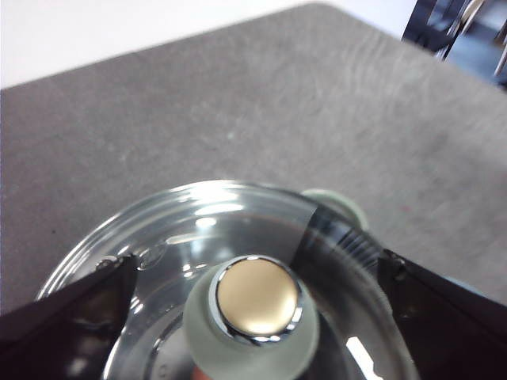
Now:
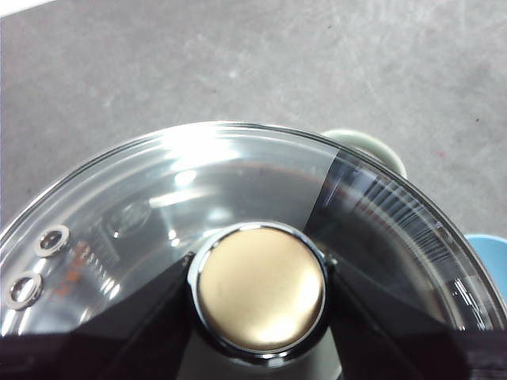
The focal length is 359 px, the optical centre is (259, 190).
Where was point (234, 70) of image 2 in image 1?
[232, 132]
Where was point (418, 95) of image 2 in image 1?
[387, 158]
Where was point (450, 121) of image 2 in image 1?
[413, 181]
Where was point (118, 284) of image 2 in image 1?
[141, 304]
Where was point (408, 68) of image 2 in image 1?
[378, 135]
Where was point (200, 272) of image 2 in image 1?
[217, 282]
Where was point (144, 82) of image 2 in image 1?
[155, 140]
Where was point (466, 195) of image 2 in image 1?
[425, 244]
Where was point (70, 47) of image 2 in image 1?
[92, 108]
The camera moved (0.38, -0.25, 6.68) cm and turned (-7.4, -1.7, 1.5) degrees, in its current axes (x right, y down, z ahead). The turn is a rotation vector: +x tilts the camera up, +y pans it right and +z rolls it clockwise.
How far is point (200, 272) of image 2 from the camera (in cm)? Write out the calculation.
In image 1: (217, 282)
Lens distortion: small
Without the rotation = (217, 282) rotated by (7.4, 1.7, -1.5) degrees = (230, 235)
Disparity in y = 235 − 272 = -37 px
Pixels from centre = 235 − 190 = 45 px
Depth = (focal length × move down − pixels from centre × move ahead) ÷ disparity = (359 × (-0.25) − 45 × 6.68) ÷ (-37) = (-89.75 − 300.6) ÷ (-37) = -390.35 ÷ (-37) = 10.6 cm
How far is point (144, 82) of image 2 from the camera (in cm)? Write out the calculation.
In image 1: (155, 140)
Lens distortion: small
Without the rotation = (155, 140) rotated by (7.4, 1.7, -1.5) degrees = (162, 95)
Disparity in x = 162 − 144 = 18 px
Pixels from centre = 162 − 259 = -97 px
Depth = (focal length × move right − pixels from centre × move ahead) ÷ disparity = (359 × 0.38 − (-97) × 6.68) ÷ 18 = (136.42 − (-647.96)) ÷ 18 = 784.38 ÷ 18 = 43.6 cm
